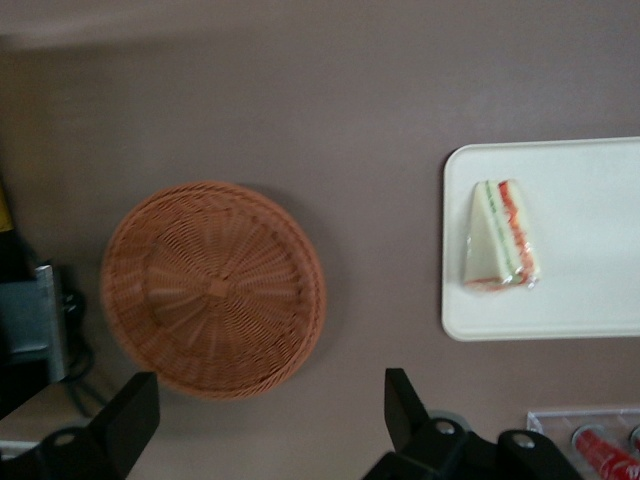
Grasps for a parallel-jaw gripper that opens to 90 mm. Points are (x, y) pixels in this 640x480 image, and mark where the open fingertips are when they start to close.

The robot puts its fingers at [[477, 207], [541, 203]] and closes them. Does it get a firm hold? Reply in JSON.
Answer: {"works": false, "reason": "slips"}

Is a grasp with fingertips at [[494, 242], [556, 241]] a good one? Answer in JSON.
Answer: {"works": false, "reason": "slips"}

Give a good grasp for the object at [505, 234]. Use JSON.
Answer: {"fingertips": [[483, 265], [539, 263]]}

